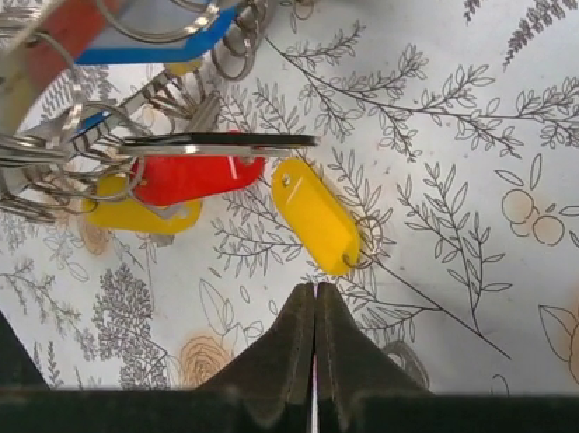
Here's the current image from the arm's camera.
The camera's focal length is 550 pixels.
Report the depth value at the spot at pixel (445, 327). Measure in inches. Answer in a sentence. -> The distance between the lens and the spot at pixel (445, 327) is 6.5in.
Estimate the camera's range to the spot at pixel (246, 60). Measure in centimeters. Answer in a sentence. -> The z-distance from the camera to the spot at pixel (246, 60) is 21.4cm.
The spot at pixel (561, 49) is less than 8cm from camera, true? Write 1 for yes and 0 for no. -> 0
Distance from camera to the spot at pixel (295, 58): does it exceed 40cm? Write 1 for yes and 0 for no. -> 0
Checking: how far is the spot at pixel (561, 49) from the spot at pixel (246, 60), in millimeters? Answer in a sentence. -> The distance from the spot at pixel (561, 49) to the spot at pixel (246, 60) is 116mm.
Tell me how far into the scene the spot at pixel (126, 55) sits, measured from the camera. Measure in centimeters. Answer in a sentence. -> In this image, the depth of the spot at pixel (126, 55) is roughly 12.8cm.
